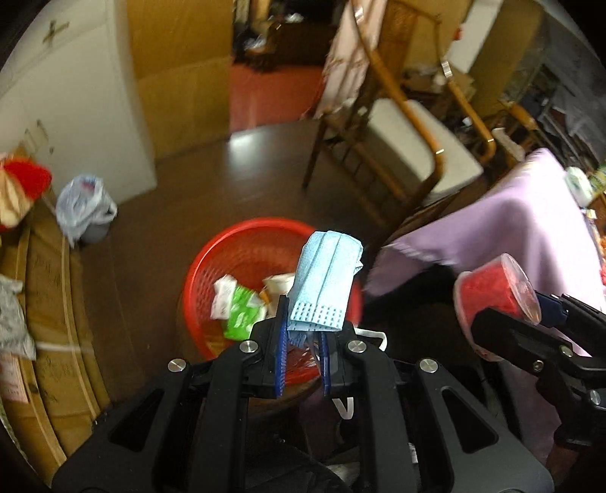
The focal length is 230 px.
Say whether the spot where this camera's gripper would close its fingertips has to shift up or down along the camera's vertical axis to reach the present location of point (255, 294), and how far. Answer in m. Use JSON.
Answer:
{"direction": "down", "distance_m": 0.051}

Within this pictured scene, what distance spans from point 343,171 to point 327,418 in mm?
817

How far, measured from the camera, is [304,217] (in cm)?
102.9

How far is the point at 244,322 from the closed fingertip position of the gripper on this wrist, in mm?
255

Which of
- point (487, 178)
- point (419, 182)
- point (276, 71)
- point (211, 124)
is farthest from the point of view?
point (276, 71)

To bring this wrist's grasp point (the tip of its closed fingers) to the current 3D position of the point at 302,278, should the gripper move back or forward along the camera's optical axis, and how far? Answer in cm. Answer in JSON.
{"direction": "back", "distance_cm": 2.4}

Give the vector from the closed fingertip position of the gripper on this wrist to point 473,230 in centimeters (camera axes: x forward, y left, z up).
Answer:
(4.1, -15.4, 4.6)

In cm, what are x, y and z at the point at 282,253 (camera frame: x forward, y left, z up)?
(35.4, 3.2, -1.6)

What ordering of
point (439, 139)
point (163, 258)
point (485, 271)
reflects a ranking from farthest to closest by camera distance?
point (163, 258)
point (439, 139)
point (485, 271)

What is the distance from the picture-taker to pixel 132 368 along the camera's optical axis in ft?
1.845

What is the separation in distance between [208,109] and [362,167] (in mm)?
1013

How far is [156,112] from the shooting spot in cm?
93.8

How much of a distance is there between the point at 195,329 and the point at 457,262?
283 mm

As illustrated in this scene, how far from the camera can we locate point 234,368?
2.54 inches

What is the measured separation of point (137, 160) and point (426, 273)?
3.579 ft

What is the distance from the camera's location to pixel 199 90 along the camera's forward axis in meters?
1.002

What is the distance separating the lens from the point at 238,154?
1196 millimetres

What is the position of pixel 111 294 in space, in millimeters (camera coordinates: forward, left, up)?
(664, 751, -202)

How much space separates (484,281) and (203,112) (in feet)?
4.832

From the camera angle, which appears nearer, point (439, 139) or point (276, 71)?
point (439, 139)

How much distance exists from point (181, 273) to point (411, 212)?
2.628ft

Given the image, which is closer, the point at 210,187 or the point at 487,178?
the point at 210,187

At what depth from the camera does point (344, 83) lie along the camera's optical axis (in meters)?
1.390

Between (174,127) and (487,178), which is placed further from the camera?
(487,178)

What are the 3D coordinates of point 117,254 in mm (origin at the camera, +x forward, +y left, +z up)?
(748, 775, -49)

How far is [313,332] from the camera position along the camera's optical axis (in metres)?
0.095

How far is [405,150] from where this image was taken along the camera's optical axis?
1.955ft
